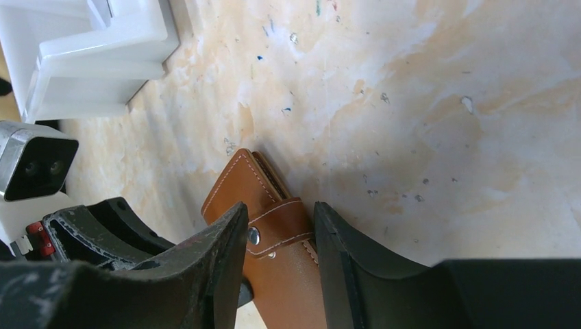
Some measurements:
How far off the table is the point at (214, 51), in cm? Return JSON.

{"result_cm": 0.0}

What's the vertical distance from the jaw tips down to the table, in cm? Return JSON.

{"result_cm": 1.6}

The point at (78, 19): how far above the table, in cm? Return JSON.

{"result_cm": 1.9}

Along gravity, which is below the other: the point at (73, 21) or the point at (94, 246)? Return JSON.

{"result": "point at (73, 21)"}

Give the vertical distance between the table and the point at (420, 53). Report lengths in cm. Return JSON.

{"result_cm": 0.0}

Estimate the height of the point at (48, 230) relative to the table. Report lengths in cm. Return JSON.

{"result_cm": 9.5}

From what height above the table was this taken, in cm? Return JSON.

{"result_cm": 11.9}

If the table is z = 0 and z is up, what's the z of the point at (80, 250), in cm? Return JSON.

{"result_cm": 8.5}

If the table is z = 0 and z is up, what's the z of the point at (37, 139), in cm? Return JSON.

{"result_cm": 8.9}

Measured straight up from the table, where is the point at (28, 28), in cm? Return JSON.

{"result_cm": 5.9}

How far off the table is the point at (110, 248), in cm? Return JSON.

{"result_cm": 7.2}

